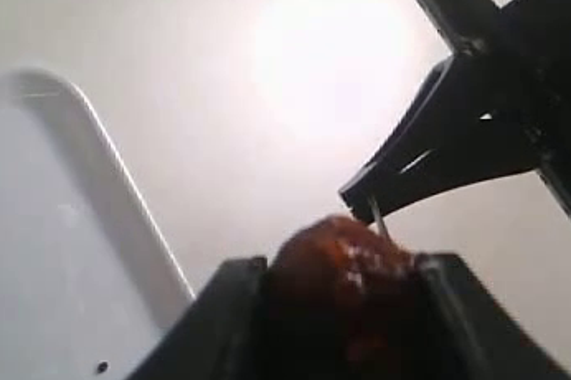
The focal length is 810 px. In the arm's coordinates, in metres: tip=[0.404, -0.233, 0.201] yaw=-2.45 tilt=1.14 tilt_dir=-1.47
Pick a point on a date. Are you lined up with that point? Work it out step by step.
Date: at (344, 341)
Going straight down, the gripper lands at: (343, 315)
Offset right in the image ≈ -0.009 m
Offset up in the image ≈ -0.007 m
Image right, in the arm's axes = (cos(yaw), sin(yaw)) = (cos(-2.45), sin(-2.45)) = (-0.770, -0.638)
Image up, in the arm's axes = (-sin(yaw), cos(yaw)) = (0.638, -0.770)
Move = offset right · image right + offset up · image up = -0.009 · (-0.770, -0.638) + (-0.007) · (0.638, -0.770) = (0.002, 0.011) m
Target = tip + move = (0.404, -0.233) + (0.002, 0.011) = (0.406, -0.222) m
Length of the move = √(0.002² + 0.011²) = 0.011 m
Lined up (within 0.02 m)? 0.011 < 0.02, so yes
